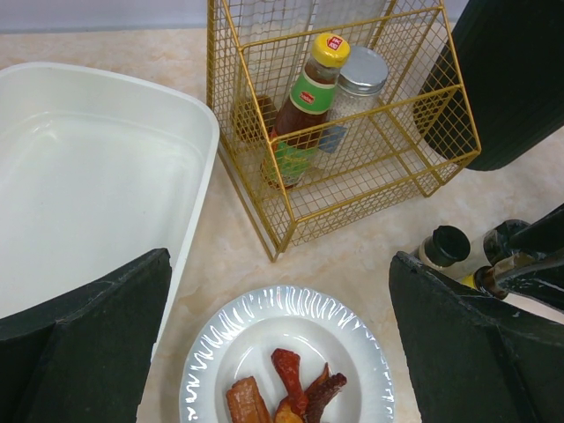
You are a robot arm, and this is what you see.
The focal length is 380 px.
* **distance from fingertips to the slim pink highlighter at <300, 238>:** Not found
* **pixel of the white tub:** <46, 176>
